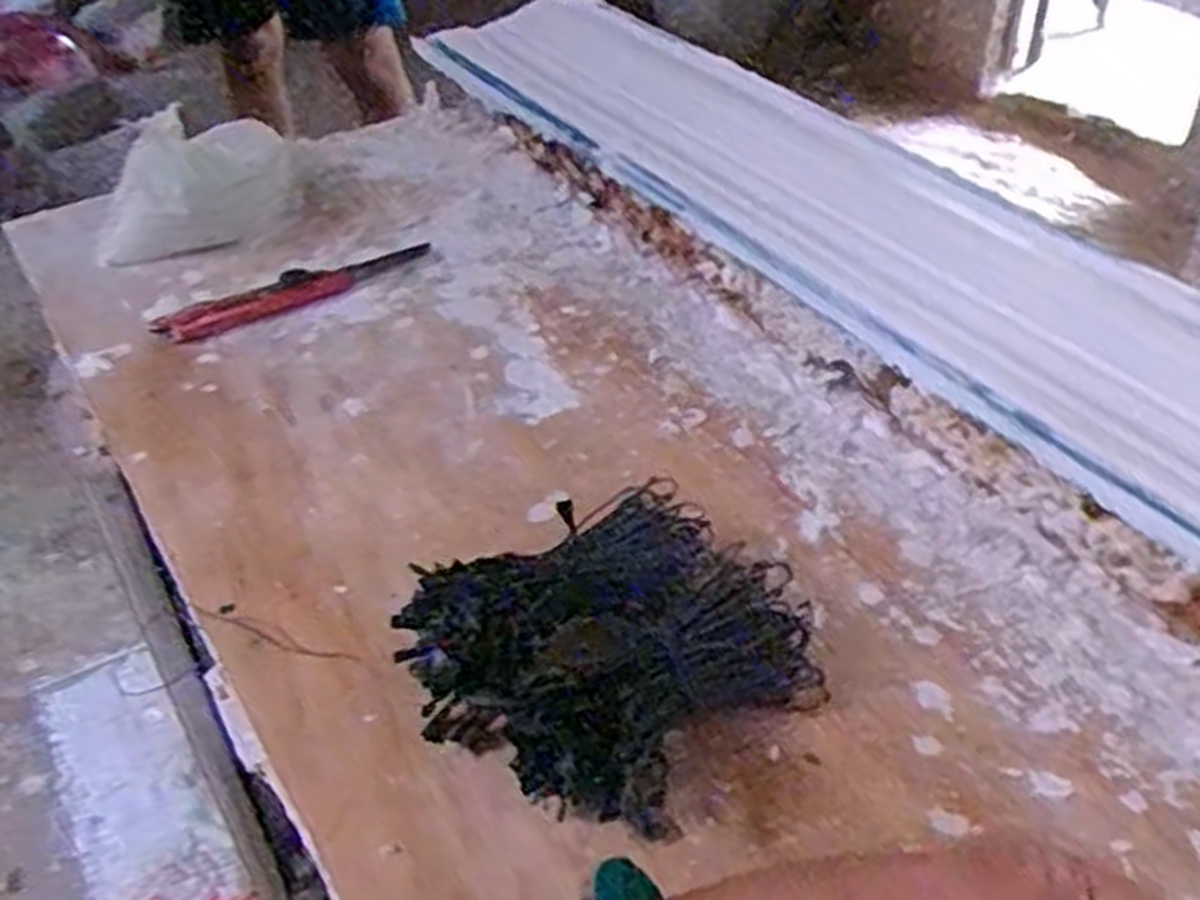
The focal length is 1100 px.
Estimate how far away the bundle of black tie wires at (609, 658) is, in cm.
51.1
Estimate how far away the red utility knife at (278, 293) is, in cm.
77.3
